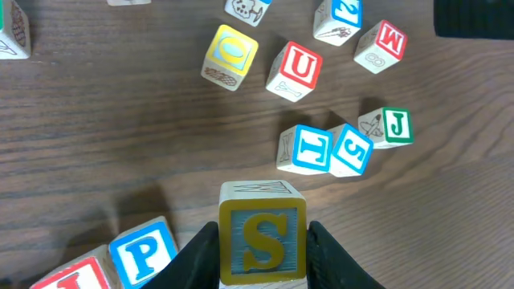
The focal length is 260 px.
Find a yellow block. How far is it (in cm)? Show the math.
Pixel: (233, 48)
Endpoints: (213, 40), (252, 60)
Span in pixels = √((252 − 213)² + (60 − 40)²) = 44 px
True span ≈ 3.0 cm
Distance from the camera = focal length × true span ÷ span in pixels = 260 × 3.0 ÷ 44 = 17.7 cm
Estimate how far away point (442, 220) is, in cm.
25.3
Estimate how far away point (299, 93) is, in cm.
20.5
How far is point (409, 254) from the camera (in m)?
0.23
